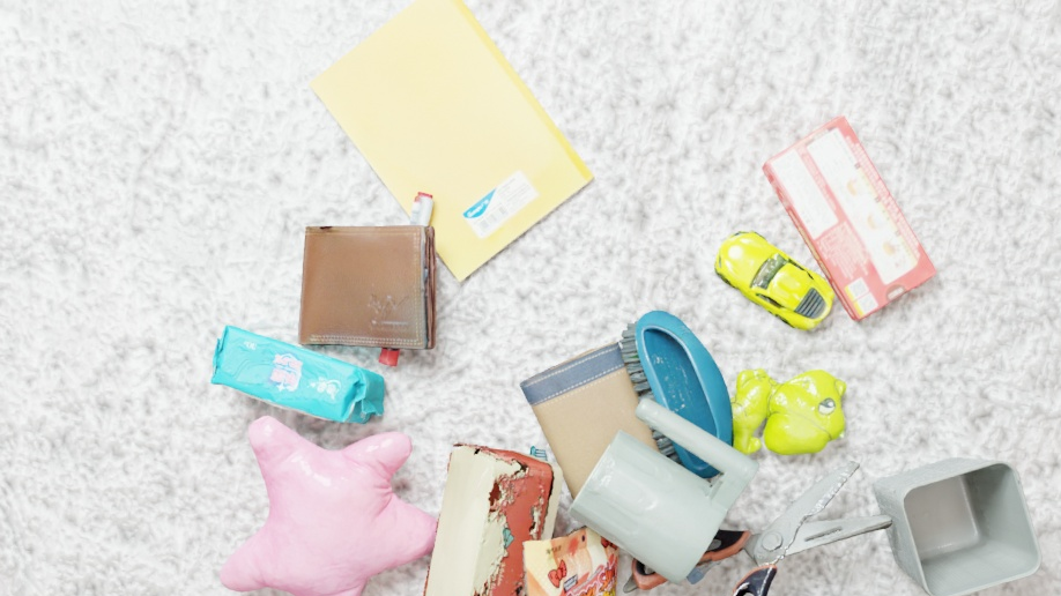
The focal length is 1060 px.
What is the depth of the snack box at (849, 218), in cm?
87.1
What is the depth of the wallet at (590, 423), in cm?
88.0
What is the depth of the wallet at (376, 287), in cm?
86.2
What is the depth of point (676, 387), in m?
0.83
